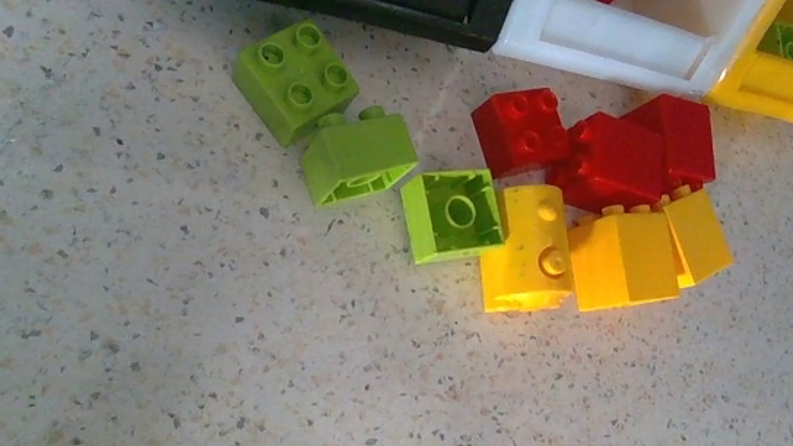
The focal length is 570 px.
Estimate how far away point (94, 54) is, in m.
0.189
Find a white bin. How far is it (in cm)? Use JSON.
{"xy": [681, 24], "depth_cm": 27.9}
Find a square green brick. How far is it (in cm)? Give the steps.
Location: (291, 75)
Endpoints: (253, 107), (333, 51)
Size in pixels = √((333 - 253)² + (107 - 51)²) = 98 px
Real size ≈ 3.5 cm
Distance from the camera = focal length × real size / size in pixels = 570 × 3.5 / 98 = 20.4 cm
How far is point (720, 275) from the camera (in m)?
0.311
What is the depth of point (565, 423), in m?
0.251
